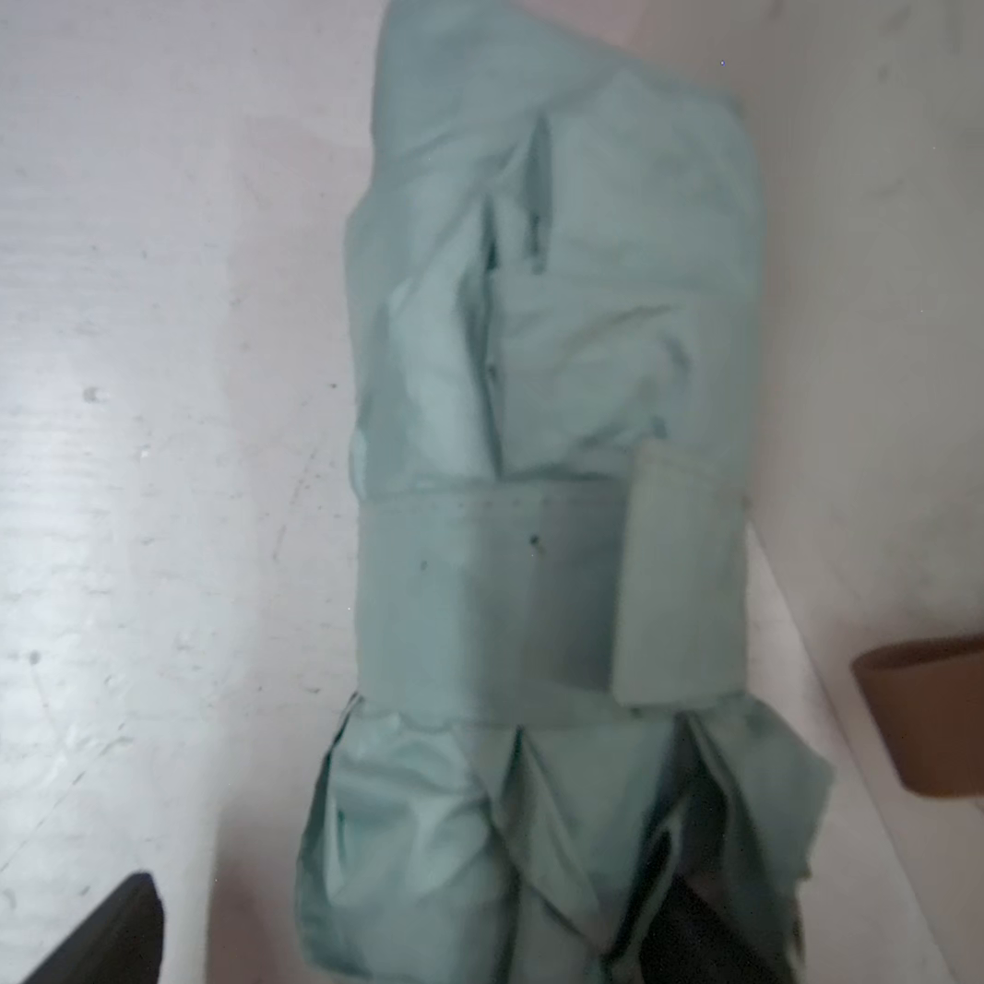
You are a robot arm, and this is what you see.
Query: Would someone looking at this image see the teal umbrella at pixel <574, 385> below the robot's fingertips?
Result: no
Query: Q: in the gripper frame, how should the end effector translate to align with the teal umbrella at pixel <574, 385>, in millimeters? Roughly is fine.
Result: 22 to the right, 69 up
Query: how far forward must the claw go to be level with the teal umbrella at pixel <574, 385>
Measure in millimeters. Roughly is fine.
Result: 22
